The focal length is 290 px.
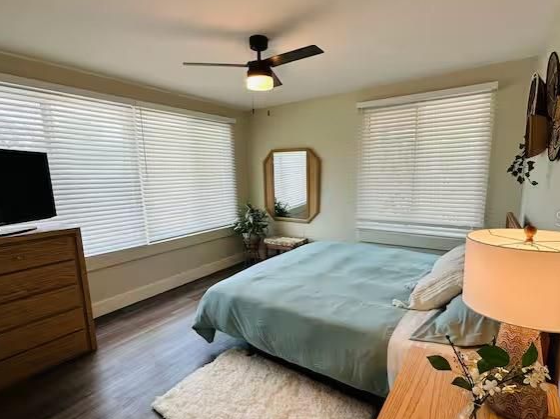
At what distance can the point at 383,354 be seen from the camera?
1508 millimetres

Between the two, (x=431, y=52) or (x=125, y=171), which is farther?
(x=125, y=171)

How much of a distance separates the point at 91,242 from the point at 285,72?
2622 mm

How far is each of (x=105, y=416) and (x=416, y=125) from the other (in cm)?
373

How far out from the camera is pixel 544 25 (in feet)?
6.76

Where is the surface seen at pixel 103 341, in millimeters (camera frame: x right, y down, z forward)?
(-1550, 1167, 2604)

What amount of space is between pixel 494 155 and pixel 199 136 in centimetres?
350

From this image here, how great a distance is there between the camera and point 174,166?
3.80 metres

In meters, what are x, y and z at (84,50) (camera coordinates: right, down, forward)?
(-1.58, -1.28, 2.47)

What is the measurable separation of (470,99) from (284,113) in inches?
91.7

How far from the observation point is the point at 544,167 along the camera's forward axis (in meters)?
1.88

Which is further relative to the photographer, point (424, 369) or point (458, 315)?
point (458, 315)

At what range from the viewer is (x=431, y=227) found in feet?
10.9

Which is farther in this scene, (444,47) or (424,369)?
(444,47)

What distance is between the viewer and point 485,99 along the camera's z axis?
9.49ft

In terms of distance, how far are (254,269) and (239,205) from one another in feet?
7.33

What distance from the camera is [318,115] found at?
13.1 feet

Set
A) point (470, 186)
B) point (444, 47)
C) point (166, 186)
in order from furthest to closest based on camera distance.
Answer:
point (166, 186) > point (470, 186) > point (444, 47)

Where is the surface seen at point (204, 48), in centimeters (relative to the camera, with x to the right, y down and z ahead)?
(-60, -128, 241)

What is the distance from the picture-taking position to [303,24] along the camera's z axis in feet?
6.71

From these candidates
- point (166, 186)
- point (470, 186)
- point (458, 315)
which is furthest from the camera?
point (166, 186)

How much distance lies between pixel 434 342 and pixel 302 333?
73 cm

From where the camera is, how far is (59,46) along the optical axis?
2.39 m
